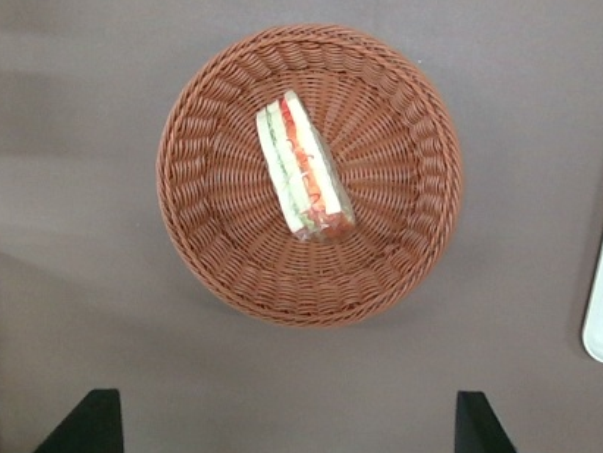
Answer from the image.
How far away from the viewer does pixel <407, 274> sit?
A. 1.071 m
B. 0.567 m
B
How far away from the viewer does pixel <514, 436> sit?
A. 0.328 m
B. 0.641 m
B
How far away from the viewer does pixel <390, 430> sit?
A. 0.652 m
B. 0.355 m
A
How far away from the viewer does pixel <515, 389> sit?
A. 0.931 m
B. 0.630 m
B
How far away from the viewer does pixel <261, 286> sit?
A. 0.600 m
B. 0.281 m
A
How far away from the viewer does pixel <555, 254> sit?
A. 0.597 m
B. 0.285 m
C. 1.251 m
A
